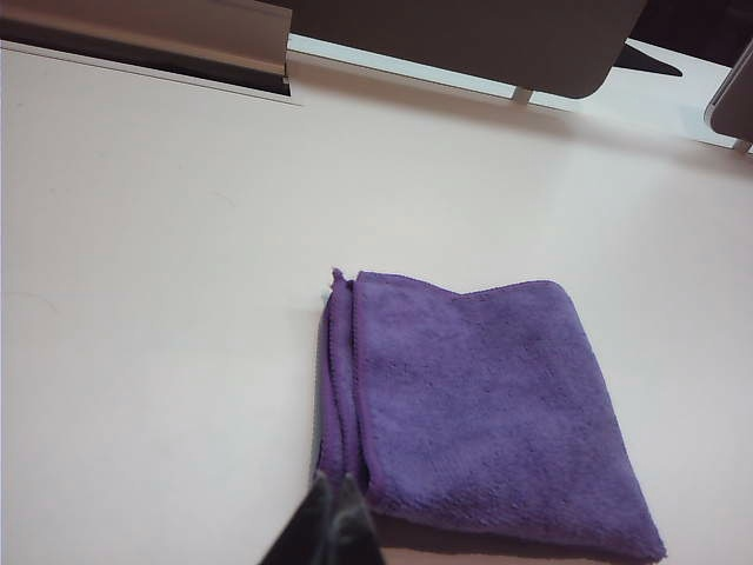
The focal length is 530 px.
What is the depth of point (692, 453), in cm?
29.4
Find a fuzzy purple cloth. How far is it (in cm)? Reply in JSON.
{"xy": [482, 406], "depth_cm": 24.6}
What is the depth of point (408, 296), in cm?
30.0
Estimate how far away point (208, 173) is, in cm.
37.5
